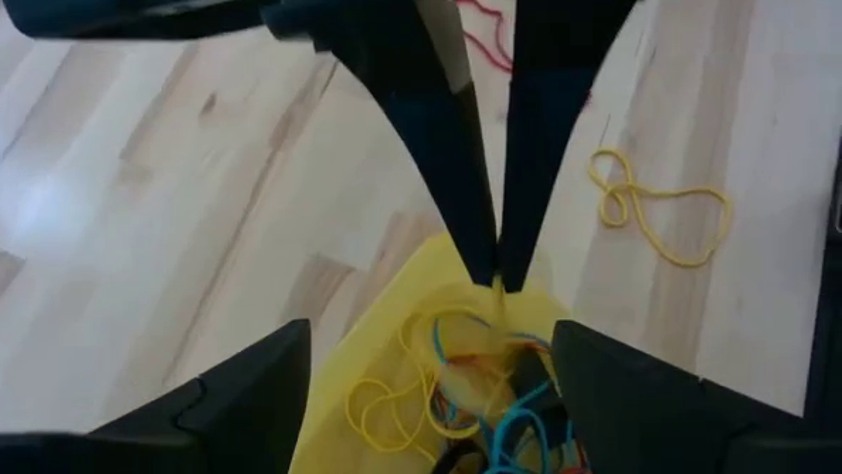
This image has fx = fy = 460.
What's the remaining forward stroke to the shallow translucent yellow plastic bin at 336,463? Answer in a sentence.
The approach-axis offset between the TCP and the shallow translucent yellow plastic bin at 336,463 is 123 mm.
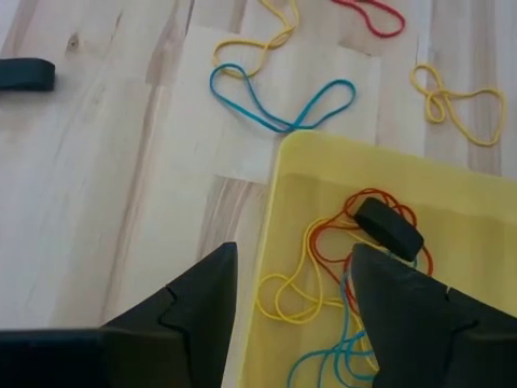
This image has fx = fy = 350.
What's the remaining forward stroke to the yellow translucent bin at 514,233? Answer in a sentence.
The approach-axis offset between the TCP and the yellow translucent bin at 514,233 is 181 mm.
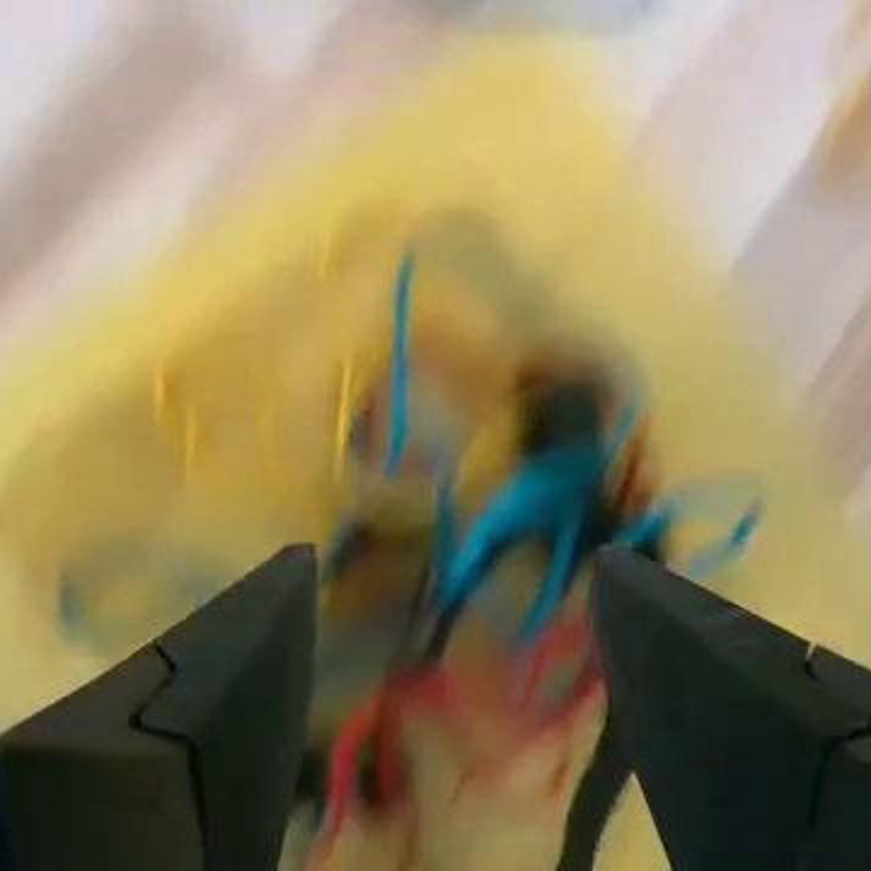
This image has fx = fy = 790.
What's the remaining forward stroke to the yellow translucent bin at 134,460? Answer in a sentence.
The approach-axis offset between the TCP and the yellow translucent bin at 134,460 is 104 mm.
